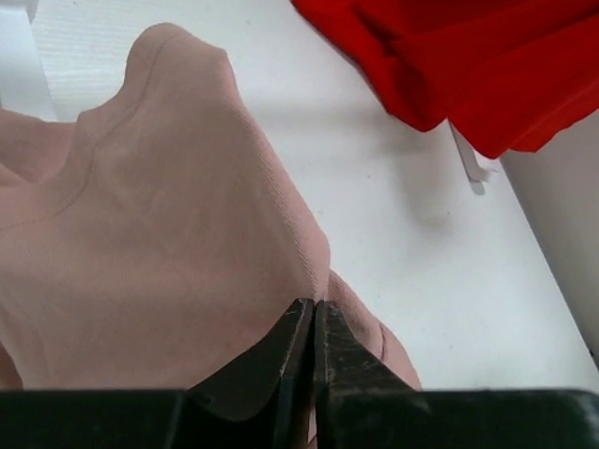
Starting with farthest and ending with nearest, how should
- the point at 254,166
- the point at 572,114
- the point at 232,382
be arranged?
the point at 572,114 → the point at 254,166 → the point at 232,382

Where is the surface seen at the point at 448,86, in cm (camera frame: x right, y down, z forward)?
(15.6, -14.4, 50.2)

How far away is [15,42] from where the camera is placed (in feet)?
1.03

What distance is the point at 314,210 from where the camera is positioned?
1.422ft

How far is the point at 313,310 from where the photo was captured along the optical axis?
13.5cm

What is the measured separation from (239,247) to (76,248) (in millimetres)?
82

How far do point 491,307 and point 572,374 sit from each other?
17.4 cm

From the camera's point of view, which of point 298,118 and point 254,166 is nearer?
point 254,166

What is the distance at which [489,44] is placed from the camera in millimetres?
457

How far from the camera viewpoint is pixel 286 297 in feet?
0.48

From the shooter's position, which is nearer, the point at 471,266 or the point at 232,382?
the point at 232,382

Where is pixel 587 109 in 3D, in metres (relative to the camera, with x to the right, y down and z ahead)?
(0.258, -0.103, 0.418)

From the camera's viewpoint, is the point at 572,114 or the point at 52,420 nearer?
the point at 52,420

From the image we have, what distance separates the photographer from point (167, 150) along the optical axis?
0.18 meters

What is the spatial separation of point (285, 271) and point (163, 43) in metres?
0.11

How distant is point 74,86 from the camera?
348 millimetres

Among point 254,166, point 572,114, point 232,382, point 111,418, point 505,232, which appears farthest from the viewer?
point 505,232

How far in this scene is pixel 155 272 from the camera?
18.2 cm

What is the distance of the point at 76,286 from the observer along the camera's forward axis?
191mm

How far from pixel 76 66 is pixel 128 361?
0.26m

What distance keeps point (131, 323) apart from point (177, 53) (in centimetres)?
10.3

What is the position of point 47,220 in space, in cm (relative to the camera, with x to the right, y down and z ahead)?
(-10.9, -0.2, 21.6)

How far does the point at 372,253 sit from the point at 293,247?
31.8 cm
